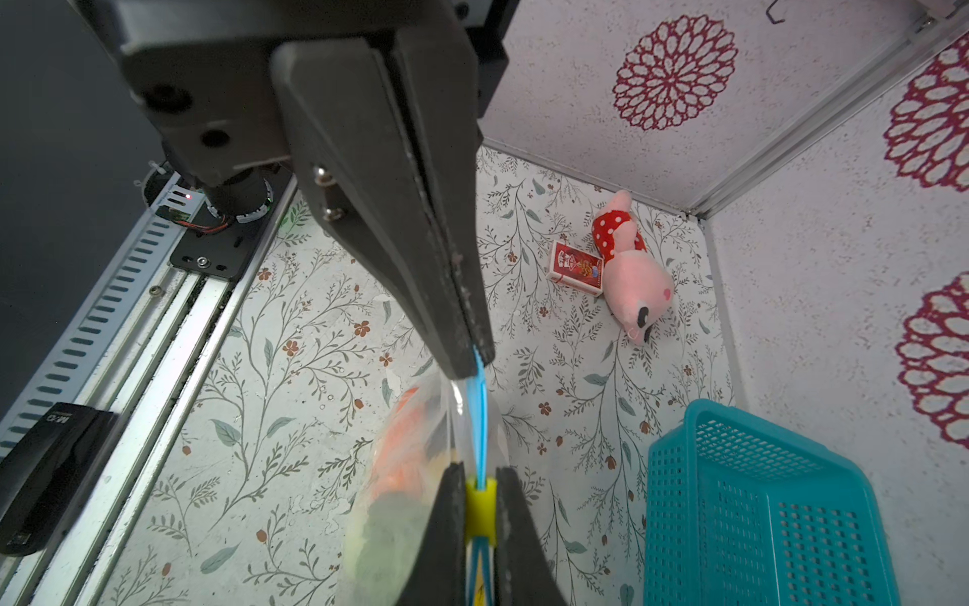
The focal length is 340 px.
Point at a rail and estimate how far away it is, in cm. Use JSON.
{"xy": [157, 336], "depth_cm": 34.9}
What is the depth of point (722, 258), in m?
0.663
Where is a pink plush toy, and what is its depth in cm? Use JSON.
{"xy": [632, 273], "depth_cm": 46.3}
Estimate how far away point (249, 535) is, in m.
0.311
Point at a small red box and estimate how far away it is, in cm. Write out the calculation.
Pixel: (575, 268)
Edges: (571, 286), (583, 251)
Apparent span = √((583 − 571)² + (286 − 251)²) = 37 px
Real span ≈ 6.0 cm
Depth = focal length × real span / apparent span = 340 × 6.0 / 37 = 55.1 cm
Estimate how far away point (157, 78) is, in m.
0.062
